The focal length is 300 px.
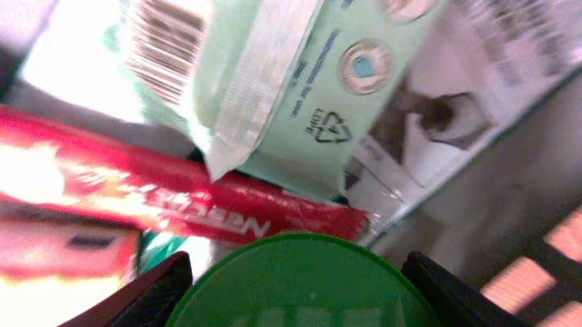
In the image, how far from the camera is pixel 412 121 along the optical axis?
10.6 centimetres

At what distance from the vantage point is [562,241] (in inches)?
4.90

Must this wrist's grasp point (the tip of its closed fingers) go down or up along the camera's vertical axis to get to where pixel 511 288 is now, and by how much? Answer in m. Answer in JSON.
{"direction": "down", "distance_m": 0.023}

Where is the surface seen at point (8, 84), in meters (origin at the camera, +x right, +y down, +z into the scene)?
(-0.083, -0.023, 0.085)

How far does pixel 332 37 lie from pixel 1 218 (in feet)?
0.383

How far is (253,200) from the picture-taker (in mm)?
99

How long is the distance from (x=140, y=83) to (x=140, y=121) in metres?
0.016

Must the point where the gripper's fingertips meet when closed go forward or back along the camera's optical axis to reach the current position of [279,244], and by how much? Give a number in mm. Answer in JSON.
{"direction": "back", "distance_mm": 20}

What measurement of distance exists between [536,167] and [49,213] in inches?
7.56

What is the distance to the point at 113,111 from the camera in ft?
0.286

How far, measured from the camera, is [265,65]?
2.90 inches

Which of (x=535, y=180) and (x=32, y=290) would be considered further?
(x=535, y=180)

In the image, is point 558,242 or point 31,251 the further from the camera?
point 558,242

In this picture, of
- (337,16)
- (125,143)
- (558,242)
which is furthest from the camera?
(558,242)

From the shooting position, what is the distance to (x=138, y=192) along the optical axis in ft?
0.293

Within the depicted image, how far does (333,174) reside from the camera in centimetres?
9.3

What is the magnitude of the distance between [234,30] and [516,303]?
15.6 centimetres

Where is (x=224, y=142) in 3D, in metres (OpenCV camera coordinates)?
(-0.020, -0.006, 0.085)

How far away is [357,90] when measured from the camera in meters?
0.079

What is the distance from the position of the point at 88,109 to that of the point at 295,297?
0.080 metres

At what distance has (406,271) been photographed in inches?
3.49

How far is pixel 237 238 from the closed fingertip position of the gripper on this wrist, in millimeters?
22

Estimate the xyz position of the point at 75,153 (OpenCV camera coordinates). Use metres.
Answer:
(-0.062, -0.003, 0.083)

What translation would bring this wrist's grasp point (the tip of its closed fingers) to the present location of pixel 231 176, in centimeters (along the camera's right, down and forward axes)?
(-1.9, -2.9, 0.2)

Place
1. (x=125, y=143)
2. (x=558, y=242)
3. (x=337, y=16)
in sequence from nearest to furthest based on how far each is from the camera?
(x=337, y=16) → (x=125, y=143) → (x=558, y=242)

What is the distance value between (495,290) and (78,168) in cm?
17.5
